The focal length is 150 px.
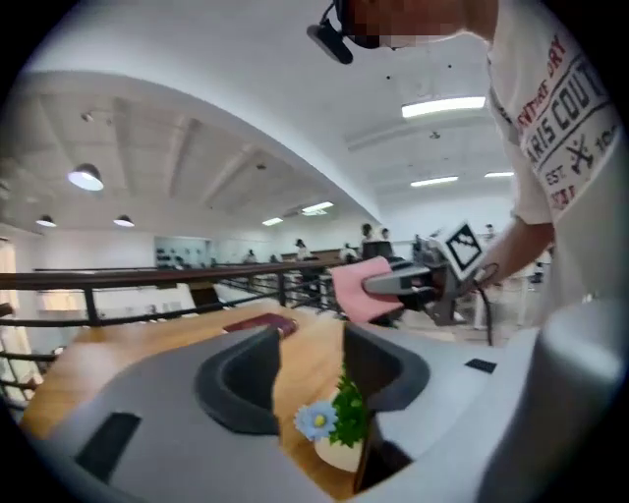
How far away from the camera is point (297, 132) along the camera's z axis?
4.613ft

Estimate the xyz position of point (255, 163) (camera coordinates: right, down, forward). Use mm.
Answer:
(-1356, -2180, 3187)

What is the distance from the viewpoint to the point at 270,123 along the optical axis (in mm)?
1092

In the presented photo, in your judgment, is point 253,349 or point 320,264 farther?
point 320,264

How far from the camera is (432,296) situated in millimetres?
181

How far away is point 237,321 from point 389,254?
4.295 ft

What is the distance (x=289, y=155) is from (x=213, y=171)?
10.439 ft

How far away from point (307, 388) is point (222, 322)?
18.82 inches

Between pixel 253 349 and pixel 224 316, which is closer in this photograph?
pixel 253 349

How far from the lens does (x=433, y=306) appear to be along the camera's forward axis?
0.582 ft

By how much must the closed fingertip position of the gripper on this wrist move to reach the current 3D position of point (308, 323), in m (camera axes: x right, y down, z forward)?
(-0.018, 0.240, 0.465)

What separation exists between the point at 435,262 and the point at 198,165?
15.071 feet

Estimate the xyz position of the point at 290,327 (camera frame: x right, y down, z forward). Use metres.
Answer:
(-0.070, 0.261, 0.480)

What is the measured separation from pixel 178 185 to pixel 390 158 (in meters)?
5.86

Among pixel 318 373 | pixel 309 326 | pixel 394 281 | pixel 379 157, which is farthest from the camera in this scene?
pixel 379 157

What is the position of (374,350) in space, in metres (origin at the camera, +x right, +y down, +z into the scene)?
(0.032, 0.048, 0.062)

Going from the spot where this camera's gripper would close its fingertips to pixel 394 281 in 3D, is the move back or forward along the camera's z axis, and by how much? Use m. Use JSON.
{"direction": "forward", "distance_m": 0.085}

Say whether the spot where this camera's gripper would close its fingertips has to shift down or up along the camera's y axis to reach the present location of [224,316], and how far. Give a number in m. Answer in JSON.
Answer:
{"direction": "down", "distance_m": 0.251}

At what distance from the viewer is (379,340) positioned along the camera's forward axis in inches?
2.50

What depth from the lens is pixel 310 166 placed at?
159.9 cm

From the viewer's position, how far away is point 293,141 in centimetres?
134.2

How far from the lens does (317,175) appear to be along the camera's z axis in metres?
1.79

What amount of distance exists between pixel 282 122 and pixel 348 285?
5.715 feet

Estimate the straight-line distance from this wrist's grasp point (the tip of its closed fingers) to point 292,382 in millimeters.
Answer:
274

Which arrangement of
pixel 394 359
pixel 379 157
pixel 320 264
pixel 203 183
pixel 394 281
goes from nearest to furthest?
pixel 394 359
pixel 394 281
pixel 320 264
pixel 379 157
pixel 203 183

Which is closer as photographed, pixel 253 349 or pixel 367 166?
pixel 253 349

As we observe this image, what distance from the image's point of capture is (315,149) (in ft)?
5.56
